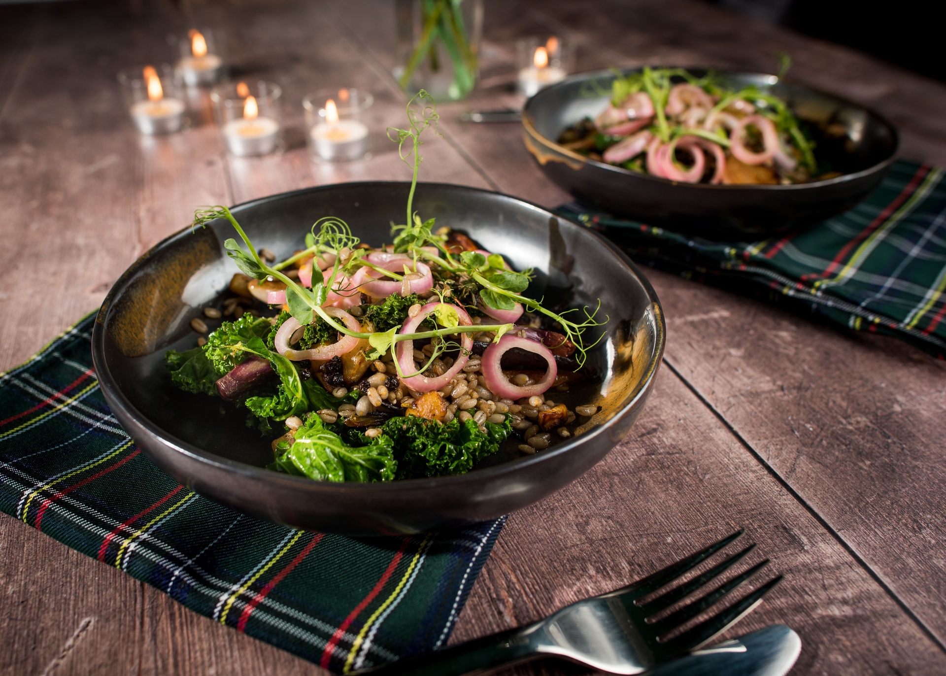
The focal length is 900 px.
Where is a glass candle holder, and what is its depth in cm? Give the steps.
Position in the image: (249, 116)
Edges: (236, 82), (262, 154)
Span in pixels = √((262 − 236)² + (154 − 82)²) = 77 px
Physical span ≈ 5.5 cm
Depth = focal length × physical span ÷ span in pixels = 900 × 5.5 ÷ 77 = 64.3 cm
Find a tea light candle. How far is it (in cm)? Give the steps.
Position in the image: (157, 109)
Edges: (146, 66), (163, 132)
Span in pixels = √((163 − 146)² + (132 − 66)²) = 68 px
Physical span ≈ 5.2 cm
Depth = focal length × physical span ÷ span in pixels = 900 × 5.2 ÷ 68 = 68.8 cm
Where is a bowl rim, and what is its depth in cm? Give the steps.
Position in the image: (399, 483)
Edges: (96, 374), (659, 355)
Span in pixels = √((659 − 96)² + (374 − 355)²) = 563 px
Physical span ≈ 19.0 cm
Depth = focal length × physical span ÷ span in pixels = 900 × 19.0 ÷ 563 = 30.4 cm
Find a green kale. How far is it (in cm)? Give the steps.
Position in the image: (442, 445)
Edges: (394, 448), (511, 433)
Span in pixels = √((511 − 394)² + (448 − 433)²) = 118 px
Physical span ≈ 4.4 cm
Depth = focal length × physical span ÷ span in pixels = 900 × 4.4 ÷ 118 = 33.6 cm
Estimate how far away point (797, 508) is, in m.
0.357
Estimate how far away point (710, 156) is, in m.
0.543
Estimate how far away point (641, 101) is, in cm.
58.2
